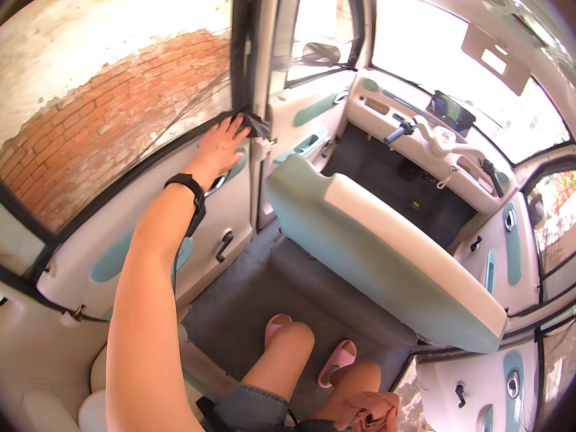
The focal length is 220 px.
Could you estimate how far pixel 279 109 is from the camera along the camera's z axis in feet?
1.87

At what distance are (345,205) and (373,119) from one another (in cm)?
87.7

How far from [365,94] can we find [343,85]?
0.635 ft

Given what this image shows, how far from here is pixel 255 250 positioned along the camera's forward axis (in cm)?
109.0

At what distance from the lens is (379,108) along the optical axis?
937 mm

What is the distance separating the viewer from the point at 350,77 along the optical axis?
83.9 centimetres

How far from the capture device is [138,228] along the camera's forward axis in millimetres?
239

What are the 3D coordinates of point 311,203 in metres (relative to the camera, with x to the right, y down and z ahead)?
(0.040, -0.021, 0.385)

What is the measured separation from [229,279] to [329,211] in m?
0.77

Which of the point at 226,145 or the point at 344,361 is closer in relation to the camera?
the point at 226,145

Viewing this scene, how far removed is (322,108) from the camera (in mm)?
768

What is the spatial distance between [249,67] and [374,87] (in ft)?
2.54

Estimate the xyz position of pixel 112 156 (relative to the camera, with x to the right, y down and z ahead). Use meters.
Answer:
(-1.059, -0.363, 1.003)

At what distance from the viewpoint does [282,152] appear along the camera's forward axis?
2.377 ft

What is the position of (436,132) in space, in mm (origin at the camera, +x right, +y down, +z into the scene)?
(674, -368, 785)

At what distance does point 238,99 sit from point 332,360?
3.339 feet

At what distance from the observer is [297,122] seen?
2.268 feet

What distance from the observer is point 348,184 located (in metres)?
0.35

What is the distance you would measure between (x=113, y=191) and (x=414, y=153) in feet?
3.87
